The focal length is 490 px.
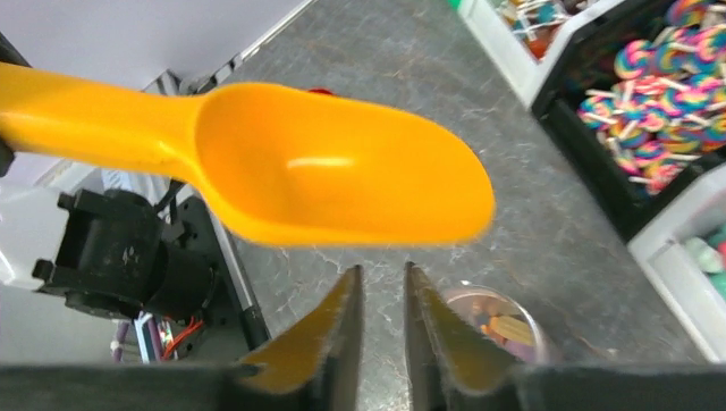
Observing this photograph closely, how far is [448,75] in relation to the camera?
0.43m

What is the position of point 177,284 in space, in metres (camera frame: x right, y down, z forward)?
(-0.153, 0.066, 0.412)

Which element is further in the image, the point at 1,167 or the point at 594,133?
the point at 594,133

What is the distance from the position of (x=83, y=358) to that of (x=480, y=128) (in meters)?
0.45

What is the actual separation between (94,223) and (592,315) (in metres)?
0.34

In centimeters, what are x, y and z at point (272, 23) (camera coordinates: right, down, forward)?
(-11.6, -23.7, 65.3)

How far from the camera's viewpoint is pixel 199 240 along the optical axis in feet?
1.59

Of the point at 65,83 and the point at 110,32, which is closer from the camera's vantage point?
the point at 65,83

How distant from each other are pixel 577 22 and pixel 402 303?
22.6 centimetres

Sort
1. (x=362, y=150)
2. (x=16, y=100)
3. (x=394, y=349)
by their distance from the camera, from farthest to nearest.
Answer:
(x=394, y=349) → (x=362, y=150) → (x=16, y=100)

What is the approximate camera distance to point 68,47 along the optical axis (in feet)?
1.88

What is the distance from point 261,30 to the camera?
2.147ft

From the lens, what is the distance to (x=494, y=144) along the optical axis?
38.5cm

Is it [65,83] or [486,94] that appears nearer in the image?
[65,83]

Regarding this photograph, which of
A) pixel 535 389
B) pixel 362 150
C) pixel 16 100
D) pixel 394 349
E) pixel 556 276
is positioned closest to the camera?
pixel 535 389

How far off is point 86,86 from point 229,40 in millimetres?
534

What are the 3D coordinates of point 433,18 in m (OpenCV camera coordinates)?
(0.068, -0.176, 0.467)

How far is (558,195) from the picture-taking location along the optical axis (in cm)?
34.5

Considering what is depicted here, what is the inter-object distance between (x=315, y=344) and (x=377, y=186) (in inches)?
3.66

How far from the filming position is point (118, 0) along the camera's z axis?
1.834ft

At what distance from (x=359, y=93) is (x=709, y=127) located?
0.29 meters

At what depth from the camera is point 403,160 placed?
0.18 meters

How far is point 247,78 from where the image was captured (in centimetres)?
56.0
